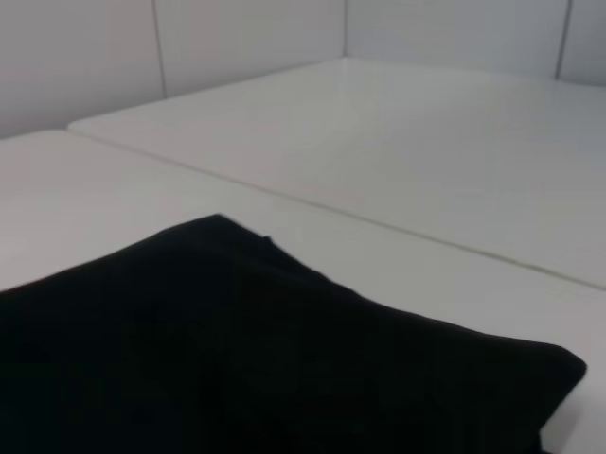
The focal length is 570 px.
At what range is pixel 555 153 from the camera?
576 mm

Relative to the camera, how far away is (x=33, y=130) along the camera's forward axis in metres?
0.756

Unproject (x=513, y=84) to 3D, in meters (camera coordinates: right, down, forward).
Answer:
(0.308, -0.217, 0.871)

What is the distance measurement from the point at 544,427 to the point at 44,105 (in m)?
0.721

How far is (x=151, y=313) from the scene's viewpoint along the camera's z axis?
1.031 feet

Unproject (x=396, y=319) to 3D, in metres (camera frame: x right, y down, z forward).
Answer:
(0.045, 0.047, 0.297)

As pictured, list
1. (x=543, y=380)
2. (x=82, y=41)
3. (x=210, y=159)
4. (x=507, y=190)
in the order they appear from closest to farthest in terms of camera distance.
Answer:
(x=543, y=380) < (x=507, y=190) < (x=210, y=159) < (x=82, y=41)

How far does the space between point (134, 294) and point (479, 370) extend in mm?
192

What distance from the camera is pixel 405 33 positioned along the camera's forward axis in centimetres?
100.8

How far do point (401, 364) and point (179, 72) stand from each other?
72.3 centimetres

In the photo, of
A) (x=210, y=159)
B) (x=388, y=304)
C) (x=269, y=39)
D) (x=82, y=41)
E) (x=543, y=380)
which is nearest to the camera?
(x=543, y=380)

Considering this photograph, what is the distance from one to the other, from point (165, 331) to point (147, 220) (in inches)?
6.68

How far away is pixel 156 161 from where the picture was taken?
0.589 m

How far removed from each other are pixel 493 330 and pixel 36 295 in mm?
258

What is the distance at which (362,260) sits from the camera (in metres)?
0.383

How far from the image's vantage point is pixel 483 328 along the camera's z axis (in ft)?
1.015

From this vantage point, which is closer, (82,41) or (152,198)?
(152,198)

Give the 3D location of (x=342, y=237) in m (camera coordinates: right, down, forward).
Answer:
(0.024, 0.007, 0.415)

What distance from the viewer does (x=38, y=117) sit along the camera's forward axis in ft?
2.480

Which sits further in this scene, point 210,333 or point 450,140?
point 450,140

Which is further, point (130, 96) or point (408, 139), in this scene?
point (130, 96)

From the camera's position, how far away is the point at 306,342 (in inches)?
11.36

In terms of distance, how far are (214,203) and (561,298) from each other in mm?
273
